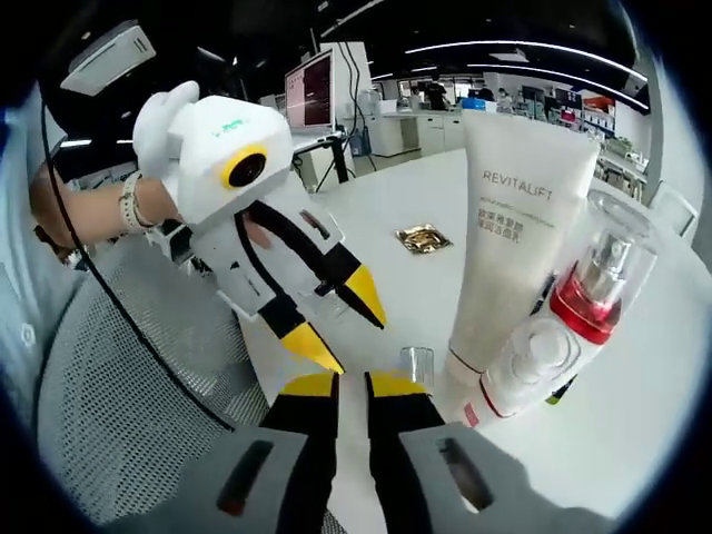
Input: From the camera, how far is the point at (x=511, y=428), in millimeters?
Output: 118
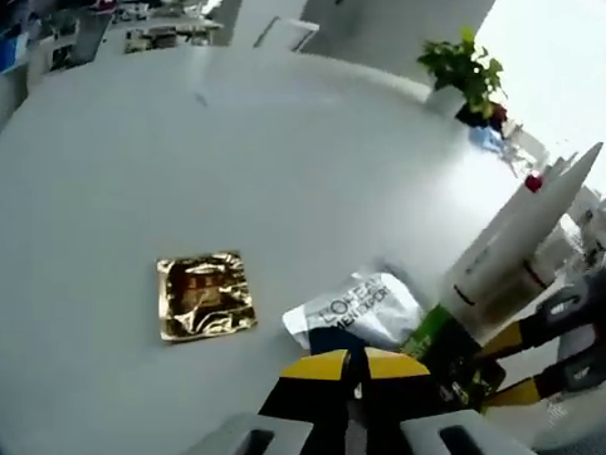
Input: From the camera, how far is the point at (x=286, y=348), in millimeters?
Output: 152
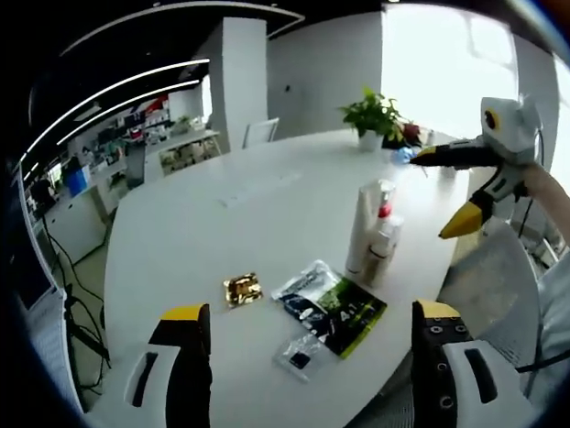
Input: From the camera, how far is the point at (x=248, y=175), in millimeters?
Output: 762
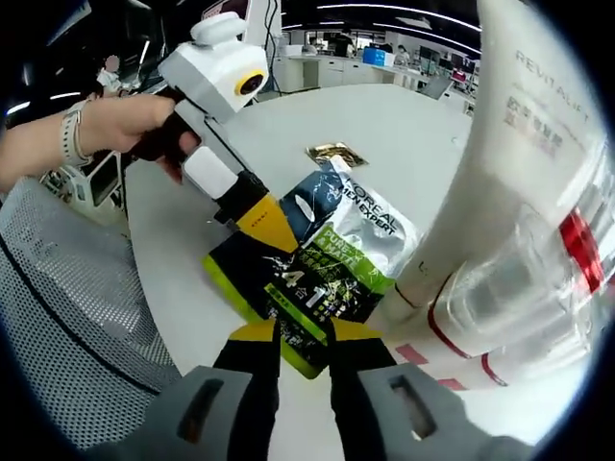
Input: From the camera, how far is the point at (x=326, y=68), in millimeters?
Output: 2201
